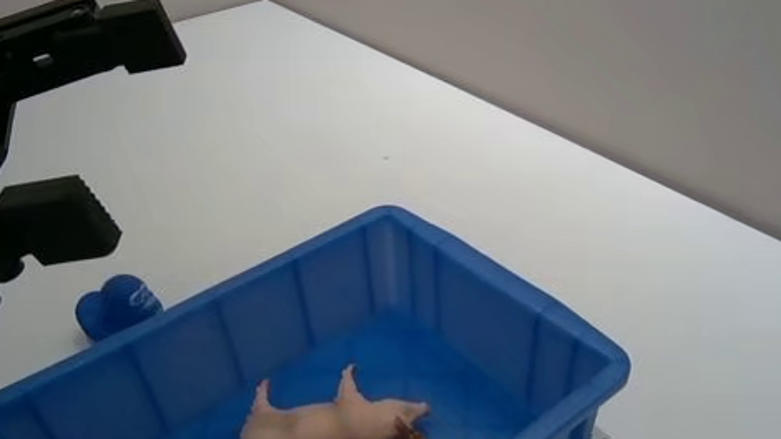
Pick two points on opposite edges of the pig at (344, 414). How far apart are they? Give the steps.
Actual size ~ 9.2 cm
Edge pixels: (243, 428), (425, 404)
Size in the image = sqrt((425 - 243)**2 + (428 - 404)**2) = 184 px
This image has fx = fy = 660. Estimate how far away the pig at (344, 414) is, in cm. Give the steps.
Distance from the camera = focal length * actual size / size in the image = 660 * 9.2 / 184 = 33.0 cm
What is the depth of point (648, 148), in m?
0.53
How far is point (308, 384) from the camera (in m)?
0.38
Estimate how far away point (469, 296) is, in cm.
35.5
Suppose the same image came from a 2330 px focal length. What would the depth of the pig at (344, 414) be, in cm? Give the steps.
Distance from the camera = focal length * actual size / size in the image = 2330 * 9.2 / 184 = 116.5 cm
